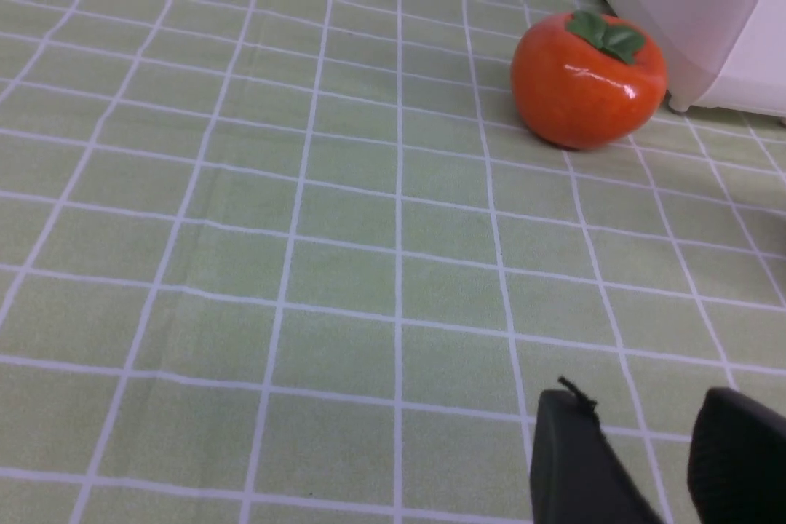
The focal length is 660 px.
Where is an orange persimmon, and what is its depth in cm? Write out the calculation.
Pixel: (587, 60)
Edge pixels: (511, 85), (666, 73)
Size in pixels = sqrt((666 - 511)^2 + (85 - 73)^2) = 155 px
Real size: about 8.3 cm
Distance from the camera = focal length * real size / size in pixels = 660 * 8.3 / 155 = 35.3 cm
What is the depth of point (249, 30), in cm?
40.2
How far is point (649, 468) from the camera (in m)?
0.24
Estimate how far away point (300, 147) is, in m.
0.33
